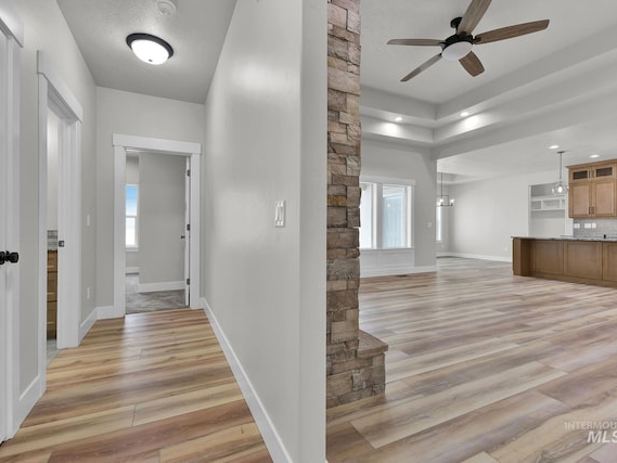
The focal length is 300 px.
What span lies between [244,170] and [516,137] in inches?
213

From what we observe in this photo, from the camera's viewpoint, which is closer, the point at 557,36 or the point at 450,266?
the point at 557,36

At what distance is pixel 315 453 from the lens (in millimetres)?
1146

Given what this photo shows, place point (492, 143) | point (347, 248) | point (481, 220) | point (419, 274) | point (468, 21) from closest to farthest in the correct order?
point (347, 248)
point (468, 21)
point (492, 143)
point (419, 274)
point (481, 220)

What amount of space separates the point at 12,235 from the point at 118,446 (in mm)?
1184

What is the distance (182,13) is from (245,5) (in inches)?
27.7

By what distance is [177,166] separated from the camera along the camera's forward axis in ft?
17.3

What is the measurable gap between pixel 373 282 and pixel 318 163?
16.5ft

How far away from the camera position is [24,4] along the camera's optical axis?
5.50 feet

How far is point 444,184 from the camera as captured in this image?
37.7 ft

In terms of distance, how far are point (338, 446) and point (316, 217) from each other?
1141mm

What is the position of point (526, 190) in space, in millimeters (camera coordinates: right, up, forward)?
(6652, 1266, 9311)

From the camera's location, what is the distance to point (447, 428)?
1.57 m

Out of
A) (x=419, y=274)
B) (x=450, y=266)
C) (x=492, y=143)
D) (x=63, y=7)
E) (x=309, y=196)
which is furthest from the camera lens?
(x=450, y=266)

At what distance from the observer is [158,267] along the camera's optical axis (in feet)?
16.7

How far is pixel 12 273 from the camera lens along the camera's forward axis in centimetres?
151

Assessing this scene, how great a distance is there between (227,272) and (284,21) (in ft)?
6.02

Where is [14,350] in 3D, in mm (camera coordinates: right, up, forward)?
(-1525, -617, 1510)

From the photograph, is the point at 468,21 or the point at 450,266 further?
the point at 450,266

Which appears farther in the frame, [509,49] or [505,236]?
[505,236]

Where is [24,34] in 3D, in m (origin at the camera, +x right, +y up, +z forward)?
(-1.61, 1.12, 1.65)

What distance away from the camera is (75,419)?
1627 mm

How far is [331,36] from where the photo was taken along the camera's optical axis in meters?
1.54
